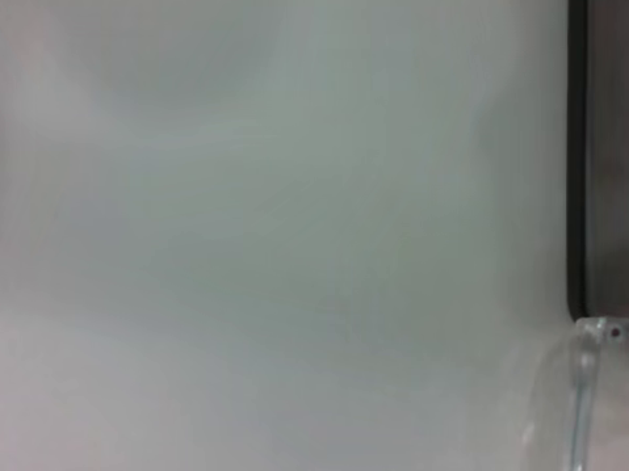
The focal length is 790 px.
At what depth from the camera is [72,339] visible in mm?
256

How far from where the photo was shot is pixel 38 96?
0.268 metres

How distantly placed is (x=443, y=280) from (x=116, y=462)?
11.9cm

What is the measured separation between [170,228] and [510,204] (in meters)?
0.113

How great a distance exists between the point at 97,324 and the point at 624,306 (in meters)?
0.167

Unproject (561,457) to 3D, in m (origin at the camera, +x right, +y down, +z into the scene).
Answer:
(0.077, 0.069, 0.248)

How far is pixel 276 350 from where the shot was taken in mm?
256

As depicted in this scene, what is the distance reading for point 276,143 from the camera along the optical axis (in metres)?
0.267

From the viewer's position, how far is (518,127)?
267mm

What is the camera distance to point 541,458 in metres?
0.250

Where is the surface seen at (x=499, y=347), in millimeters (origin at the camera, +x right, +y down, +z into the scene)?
(60, 36, 257)

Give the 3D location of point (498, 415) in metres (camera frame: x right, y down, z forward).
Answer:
(0.059, 0.058, 0.254)

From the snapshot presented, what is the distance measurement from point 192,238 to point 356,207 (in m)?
0.055

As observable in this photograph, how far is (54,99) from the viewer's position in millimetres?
268

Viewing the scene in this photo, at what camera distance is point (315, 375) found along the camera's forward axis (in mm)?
255

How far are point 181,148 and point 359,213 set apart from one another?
63 millimetres

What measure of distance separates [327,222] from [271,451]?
0.076 m

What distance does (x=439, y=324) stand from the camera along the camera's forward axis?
258mm
